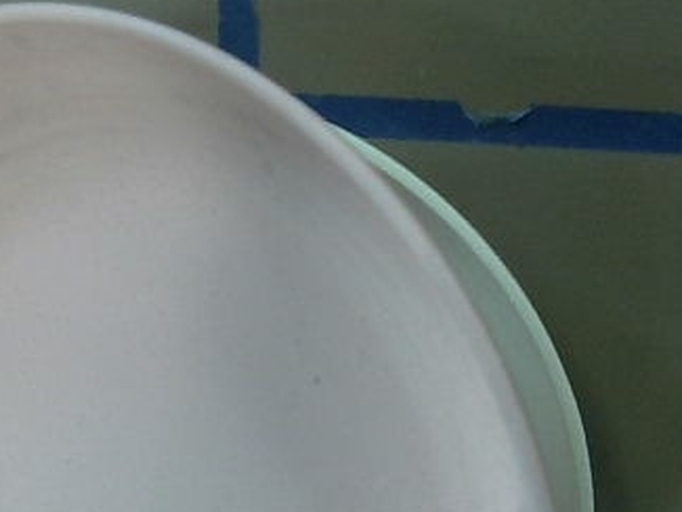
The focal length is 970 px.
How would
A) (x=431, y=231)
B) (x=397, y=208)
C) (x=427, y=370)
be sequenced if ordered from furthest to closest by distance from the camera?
(x=431, y=231)
(x=427, y=370)
(x=397, y=208)

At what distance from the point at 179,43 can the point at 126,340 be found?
70 millimetres

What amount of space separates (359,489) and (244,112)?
0.081 metres

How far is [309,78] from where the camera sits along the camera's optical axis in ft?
0.741

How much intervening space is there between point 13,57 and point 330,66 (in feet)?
0.214

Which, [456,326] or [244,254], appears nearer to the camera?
[456,326]

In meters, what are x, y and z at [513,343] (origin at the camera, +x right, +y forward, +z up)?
(0.038, 0.213, -0.019)

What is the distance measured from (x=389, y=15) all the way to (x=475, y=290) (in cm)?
6.5

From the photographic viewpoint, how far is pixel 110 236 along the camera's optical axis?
0.216 meters

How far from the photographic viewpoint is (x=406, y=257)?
0.592 ft

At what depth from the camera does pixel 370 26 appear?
22.0cm

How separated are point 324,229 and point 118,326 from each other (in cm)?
5.6

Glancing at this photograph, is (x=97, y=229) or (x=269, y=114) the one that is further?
(x=97, y=229)

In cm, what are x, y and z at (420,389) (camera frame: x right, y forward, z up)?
(1.6, 19.3, -2.7)

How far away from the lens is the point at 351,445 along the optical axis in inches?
8.07

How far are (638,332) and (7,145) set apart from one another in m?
0.144

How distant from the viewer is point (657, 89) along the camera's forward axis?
206mm

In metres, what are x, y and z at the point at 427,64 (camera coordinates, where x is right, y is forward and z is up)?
(0.019, 0.218, 0.043)

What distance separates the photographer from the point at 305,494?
0.212m

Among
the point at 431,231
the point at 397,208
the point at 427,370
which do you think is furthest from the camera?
the point at 431,231

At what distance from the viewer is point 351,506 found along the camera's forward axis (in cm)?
20.6

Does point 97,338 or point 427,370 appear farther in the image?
point 97,338

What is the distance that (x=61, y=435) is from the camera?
0.767 ft
